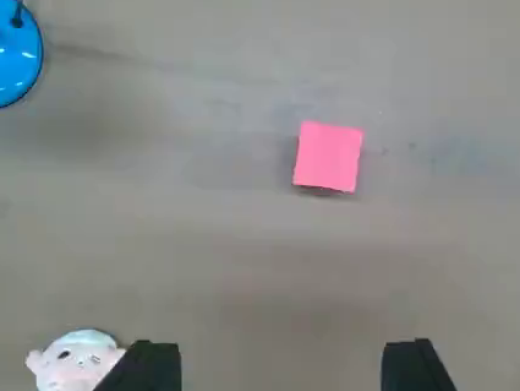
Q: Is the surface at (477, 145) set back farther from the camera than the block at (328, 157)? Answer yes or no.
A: yes
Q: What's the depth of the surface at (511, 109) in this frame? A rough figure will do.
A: about 55 centimeters
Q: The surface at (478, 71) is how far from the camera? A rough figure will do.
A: about 55 centimeters
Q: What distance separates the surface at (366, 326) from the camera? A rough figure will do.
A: about 58 centimeters
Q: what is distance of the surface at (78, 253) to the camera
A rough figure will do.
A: about 60 centimeters
